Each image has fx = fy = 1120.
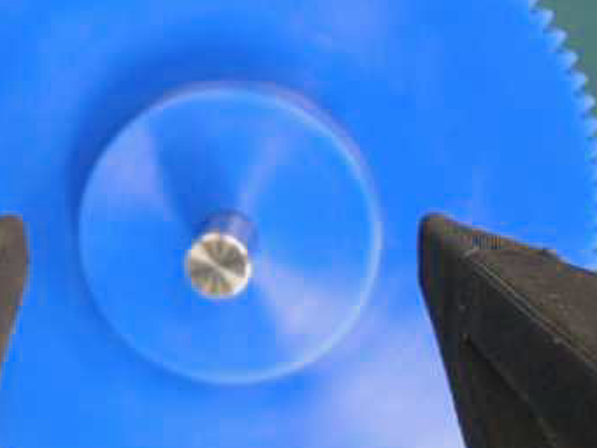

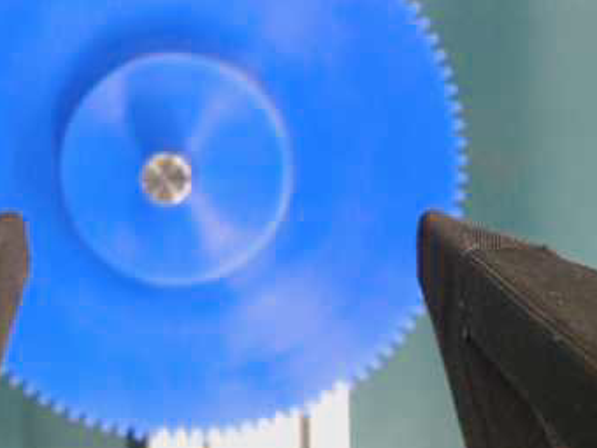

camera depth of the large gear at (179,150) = 11.1 inches
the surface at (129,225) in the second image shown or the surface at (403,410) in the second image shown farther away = the surface at (403,410) in the second image shown
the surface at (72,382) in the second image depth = 11.9 inches
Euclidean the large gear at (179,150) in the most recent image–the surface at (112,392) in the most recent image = 2.7 inches
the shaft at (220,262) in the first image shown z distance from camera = 7.9 inches
